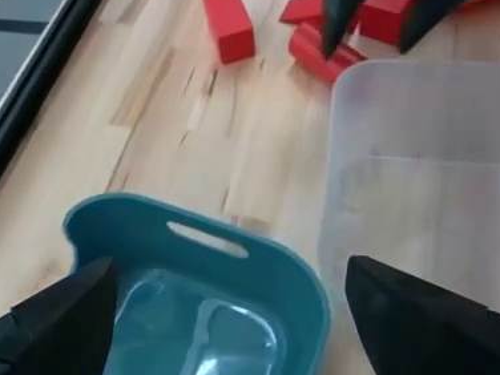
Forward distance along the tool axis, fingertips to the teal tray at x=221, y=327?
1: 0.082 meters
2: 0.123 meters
2
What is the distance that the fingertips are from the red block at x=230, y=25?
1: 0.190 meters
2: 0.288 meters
2
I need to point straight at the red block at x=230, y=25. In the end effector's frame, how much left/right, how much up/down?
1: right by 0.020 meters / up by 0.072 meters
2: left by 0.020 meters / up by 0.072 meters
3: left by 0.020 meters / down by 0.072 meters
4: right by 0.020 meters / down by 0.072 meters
1
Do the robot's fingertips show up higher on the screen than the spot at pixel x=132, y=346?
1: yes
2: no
1
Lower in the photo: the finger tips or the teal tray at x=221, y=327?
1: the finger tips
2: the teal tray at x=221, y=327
2
